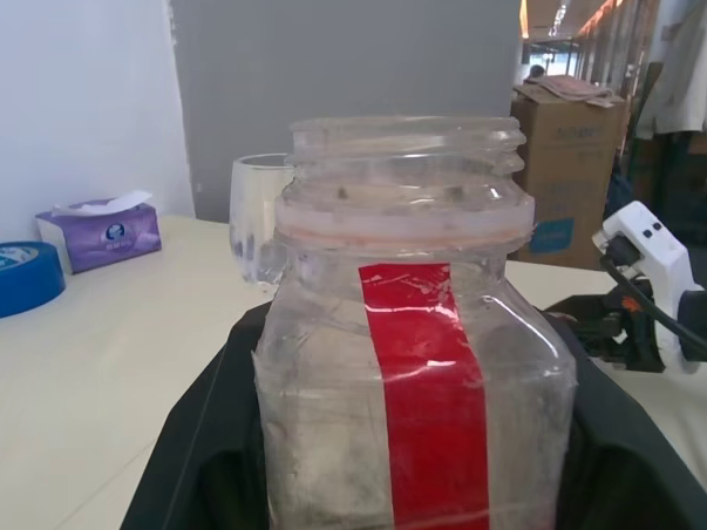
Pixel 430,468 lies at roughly 2.4 in from the camera.
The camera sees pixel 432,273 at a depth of 2.6 in.
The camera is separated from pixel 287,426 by 2.4 in.
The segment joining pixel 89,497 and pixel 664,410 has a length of 14.0 in.
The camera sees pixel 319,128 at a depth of 2.6 in.
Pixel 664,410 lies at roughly 11.7 in from the camera.
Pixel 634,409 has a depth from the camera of 2.6 in.
